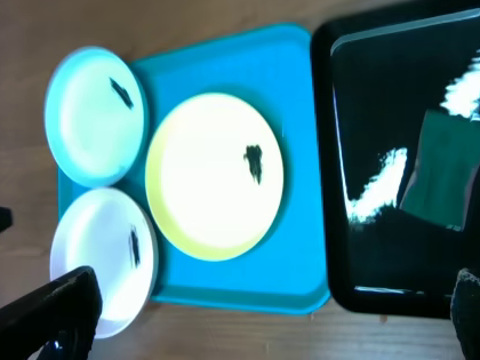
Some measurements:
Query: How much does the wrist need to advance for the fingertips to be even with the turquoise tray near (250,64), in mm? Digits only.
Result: 360
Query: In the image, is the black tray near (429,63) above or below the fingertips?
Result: Above.
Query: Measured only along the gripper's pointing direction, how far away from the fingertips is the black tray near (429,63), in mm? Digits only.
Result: 279
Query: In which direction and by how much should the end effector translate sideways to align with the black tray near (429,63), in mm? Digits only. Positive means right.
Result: +143
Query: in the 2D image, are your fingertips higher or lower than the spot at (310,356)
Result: Higher.
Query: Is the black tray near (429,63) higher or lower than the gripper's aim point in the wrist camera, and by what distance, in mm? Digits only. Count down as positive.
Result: -4
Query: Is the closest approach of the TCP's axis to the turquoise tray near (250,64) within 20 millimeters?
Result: Nope.
